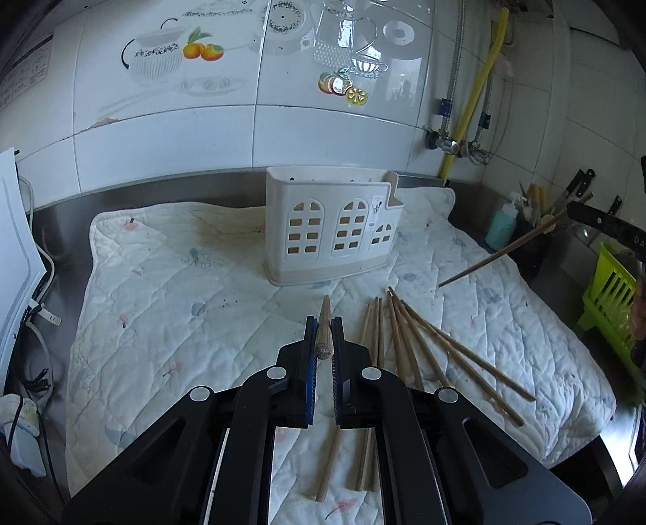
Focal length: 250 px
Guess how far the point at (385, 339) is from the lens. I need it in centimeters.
~27.5 centimeters.

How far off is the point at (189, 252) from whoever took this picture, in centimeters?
~35.1 centimeters.

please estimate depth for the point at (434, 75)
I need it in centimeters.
~38.8 centimeters.

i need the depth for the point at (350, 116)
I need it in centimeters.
~39.5 centimeters.

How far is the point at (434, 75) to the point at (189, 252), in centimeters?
~59.3 centimeters.

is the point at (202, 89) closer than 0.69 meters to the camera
Yes.

